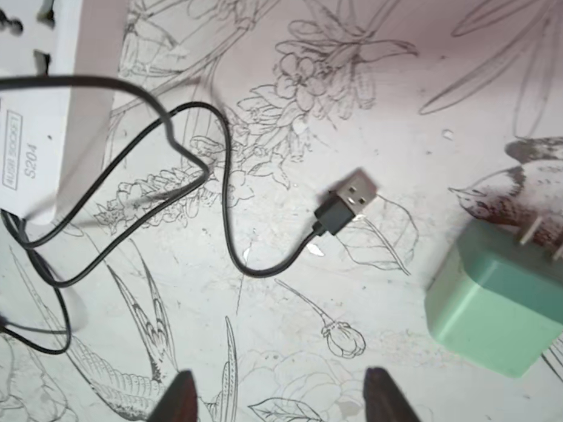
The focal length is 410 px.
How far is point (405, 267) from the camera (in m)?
0.186
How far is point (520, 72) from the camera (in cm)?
15.1
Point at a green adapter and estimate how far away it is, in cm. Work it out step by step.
Pixel: (506, 296)
Edges: (451, 351), (543, 247)
Size in pixels = sqrt((543 - 451)**2 + (351 - 247)**2) = 139 px
Actual size ~ 5.2 cm
Depth = focal length * actual size / size in pixels = 410 * 5.2 / 139 = 15.3 cm
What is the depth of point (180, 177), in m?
0.196
